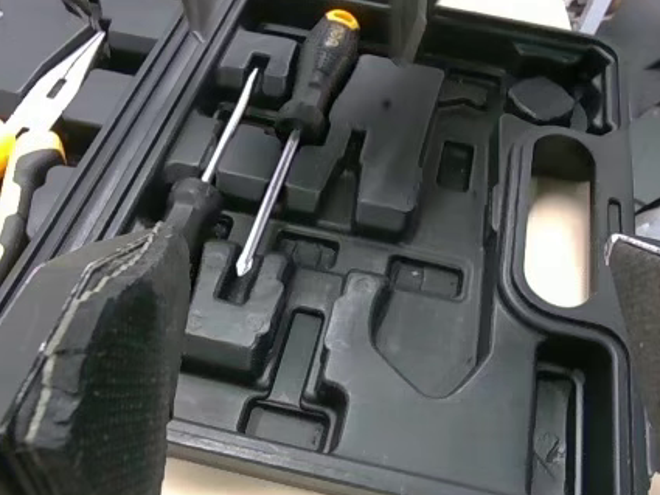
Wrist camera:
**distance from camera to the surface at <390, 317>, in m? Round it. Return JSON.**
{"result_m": 0.20}

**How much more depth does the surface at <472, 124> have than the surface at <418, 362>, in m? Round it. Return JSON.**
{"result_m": 0.08}

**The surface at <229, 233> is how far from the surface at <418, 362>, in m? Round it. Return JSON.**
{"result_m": 0.08}

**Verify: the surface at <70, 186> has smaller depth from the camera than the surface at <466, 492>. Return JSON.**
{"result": false}

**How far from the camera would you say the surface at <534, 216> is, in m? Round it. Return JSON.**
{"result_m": 0.24}

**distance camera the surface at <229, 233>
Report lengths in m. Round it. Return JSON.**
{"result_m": 0.23}

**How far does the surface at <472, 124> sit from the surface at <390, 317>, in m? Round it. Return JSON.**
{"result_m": 0.11}

